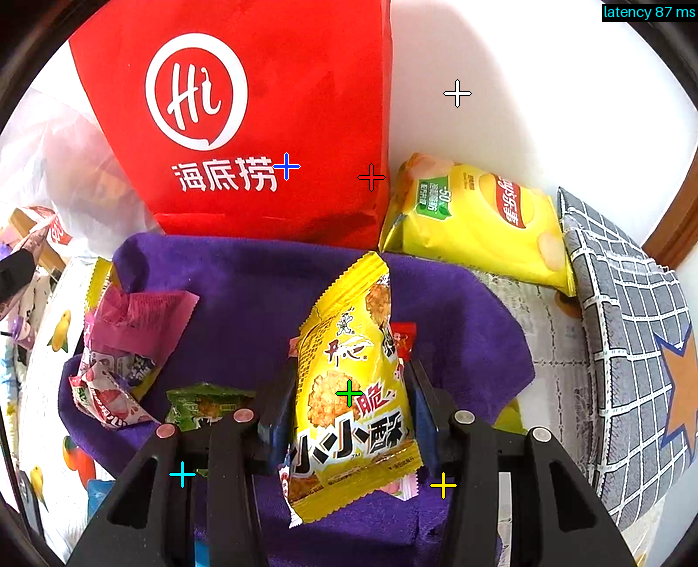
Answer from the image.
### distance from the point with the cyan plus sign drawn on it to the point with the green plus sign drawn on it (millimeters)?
59 mm

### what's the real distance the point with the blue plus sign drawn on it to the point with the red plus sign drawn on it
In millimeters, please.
51 mm

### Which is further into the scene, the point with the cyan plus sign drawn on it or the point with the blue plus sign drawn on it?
The point with the blue plus sign drawn on it

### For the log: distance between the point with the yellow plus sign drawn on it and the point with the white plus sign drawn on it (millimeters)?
300 mm

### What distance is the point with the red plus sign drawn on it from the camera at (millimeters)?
143 mm

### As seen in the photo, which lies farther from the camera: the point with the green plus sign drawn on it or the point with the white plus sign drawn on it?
The point with the white plus sign drawn on it

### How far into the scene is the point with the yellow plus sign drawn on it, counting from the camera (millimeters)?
109 mm

